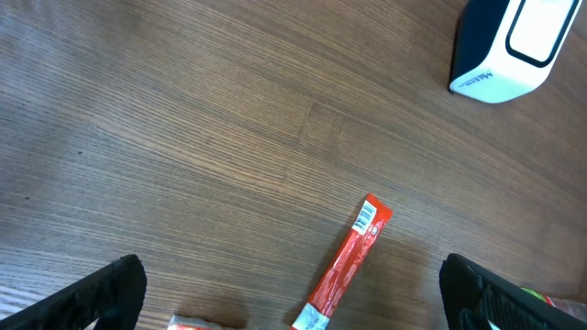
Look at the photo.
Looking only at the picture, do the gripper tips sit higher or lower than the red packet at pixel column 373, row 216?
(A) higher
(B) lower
(B)
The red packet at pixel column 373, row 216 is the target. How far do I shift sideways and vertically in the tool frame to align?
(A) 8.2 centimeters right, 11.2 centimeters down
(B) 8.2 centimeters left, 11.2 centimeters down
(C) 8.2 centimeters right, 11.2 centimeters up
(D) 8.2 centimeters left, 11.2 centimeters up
(A)
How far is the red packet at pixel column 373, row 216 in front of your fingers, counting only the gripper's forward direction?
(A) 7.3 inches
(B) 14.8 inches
(A)
